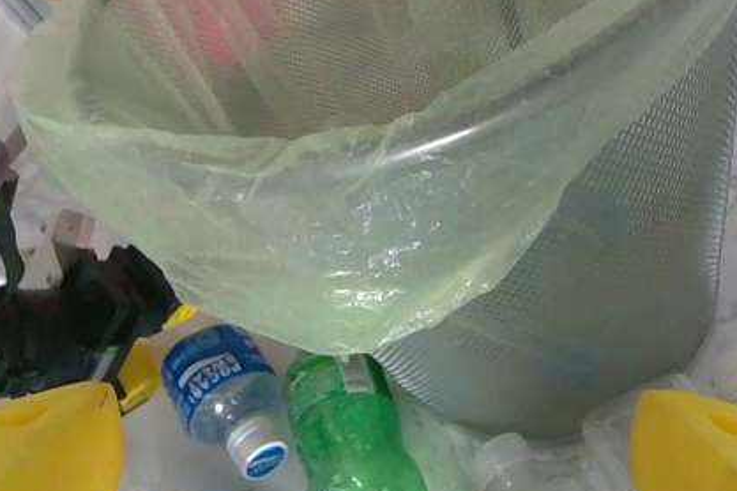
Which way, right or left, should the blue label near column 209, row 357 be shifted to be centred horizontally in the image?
right
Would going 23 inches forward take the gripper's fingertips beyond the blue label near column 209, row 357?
yes
